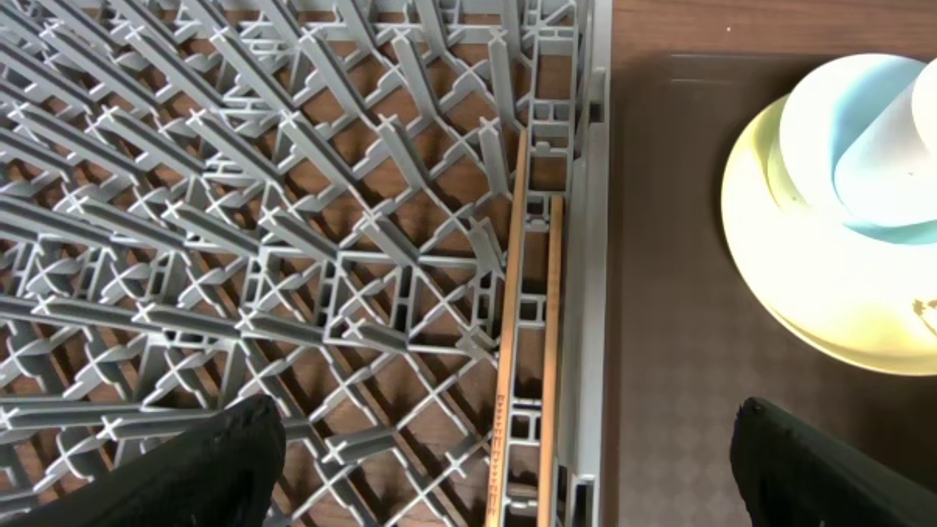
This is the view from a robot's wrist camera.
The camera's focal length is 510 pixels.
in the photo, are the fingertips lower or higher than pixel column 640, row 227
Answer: In the photo, the fingertips appear lower than pixel column 640, row 227.
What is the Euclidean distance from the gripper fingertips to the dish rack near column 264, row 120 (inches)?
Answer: Close to 13.3 inches.
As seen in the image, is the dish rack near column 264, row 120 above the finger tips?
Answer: Yes.
